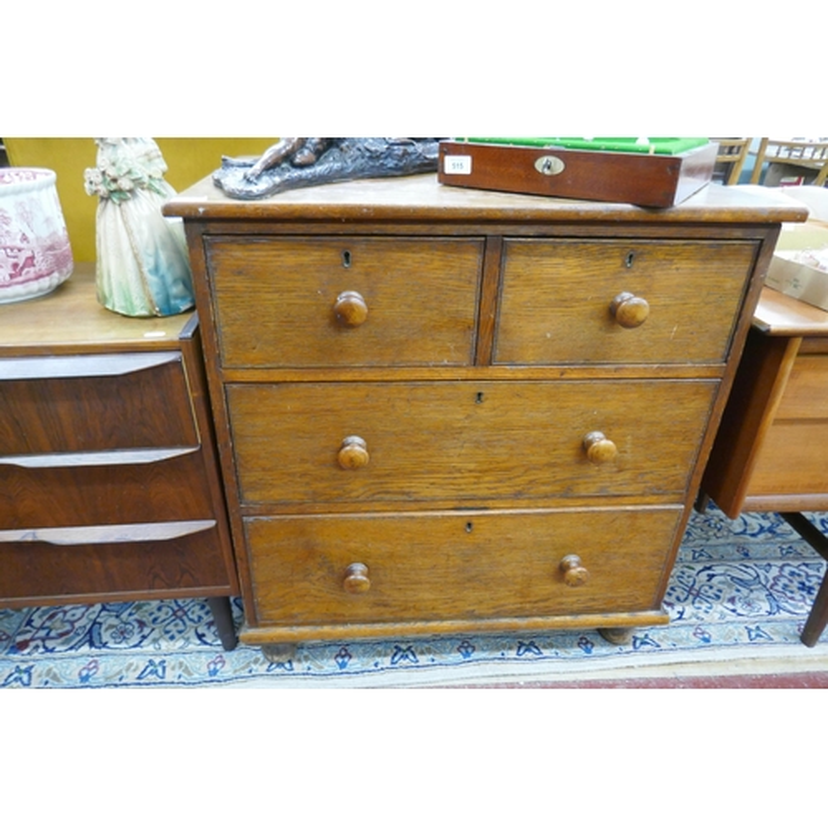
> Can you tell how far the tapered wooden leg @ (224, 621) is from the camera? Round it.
That's 156 cm.
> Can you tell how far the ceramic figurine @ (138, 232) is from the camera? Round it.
That's 125 cm.
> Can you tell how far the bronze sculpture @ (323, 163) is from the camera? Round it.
That's 121 cm.
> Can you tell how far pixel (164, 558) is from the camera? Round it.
That's 143 cm.
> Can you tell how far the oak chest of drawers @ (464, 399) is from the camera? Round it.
That's 126 cm.
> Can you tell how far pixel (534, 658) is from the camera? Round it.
That's 160 cm.
